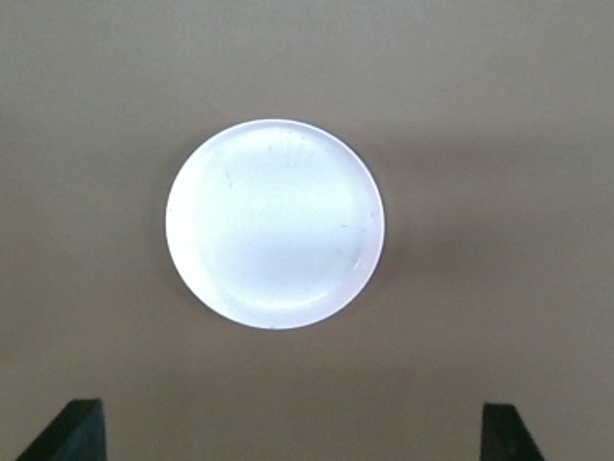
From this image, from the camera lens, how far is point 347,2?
0.511m

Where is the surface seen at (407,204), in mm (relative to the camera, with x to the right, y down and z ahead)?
(88, -23, 557)

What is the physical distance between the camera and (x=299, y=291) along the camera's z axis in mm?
577

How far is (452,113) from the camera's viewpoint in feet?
1.748

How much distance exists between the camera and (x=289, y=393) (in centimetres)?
60.9

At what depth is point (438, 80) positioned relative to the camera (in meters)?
0.525

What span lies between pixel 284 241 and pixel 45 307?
0.738 feet

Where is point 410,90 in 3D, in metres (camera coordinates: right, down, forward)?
(0.087, -0.118, 0.529)

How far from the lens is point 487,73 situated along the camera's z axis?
522mm

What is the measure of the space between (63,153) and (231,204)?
14.9cm

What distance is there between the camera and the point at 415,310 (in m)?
0.583

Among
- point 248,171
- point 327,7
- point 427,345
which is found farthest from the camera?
point 427,345

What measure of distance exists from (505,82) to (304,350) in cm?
29.7

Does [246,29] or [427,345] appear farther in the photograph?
[427,345]

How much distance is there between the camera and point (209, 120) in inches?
21.35

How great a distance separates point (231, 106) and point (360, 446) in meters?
0.340

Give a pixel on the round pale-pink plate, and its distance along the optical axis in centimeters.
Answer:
[276,221], 56.2 centimeters
